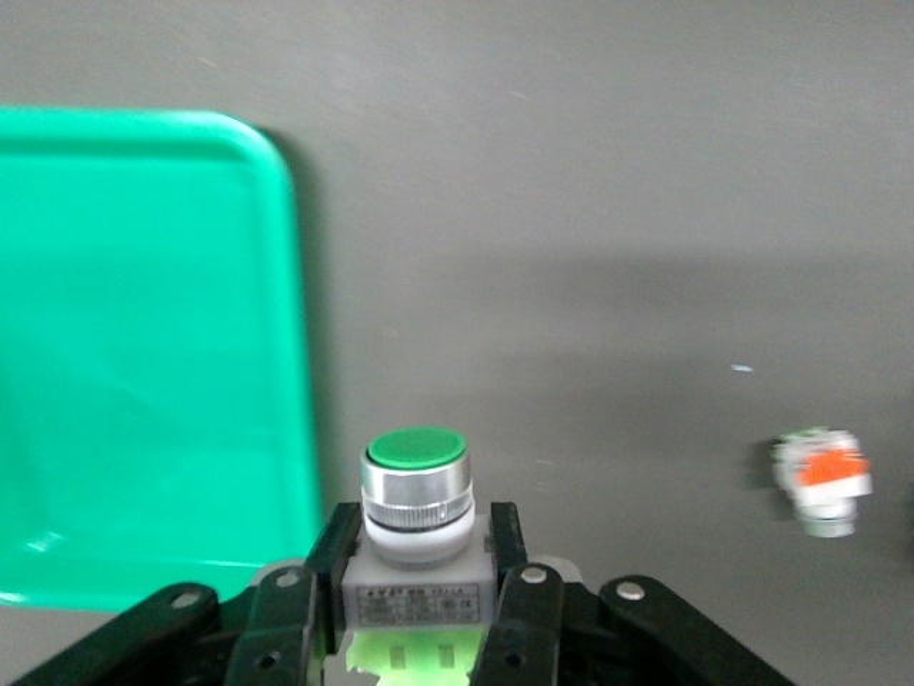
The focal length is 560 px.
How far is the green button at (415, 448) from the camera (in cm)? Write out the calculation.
Actual span ≈ 2.4 cm
Edges: (369, 448), (464, 448)
Span in pixels = 464 - 369 = 95 px
Depth = focal length × actual span / span in pixels = 560 × 2.4 / 95 = 14.1 cm
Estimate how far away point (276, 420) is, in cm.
36.4
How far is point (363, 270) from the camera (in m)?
0.329
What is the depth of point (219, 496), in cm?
38.8
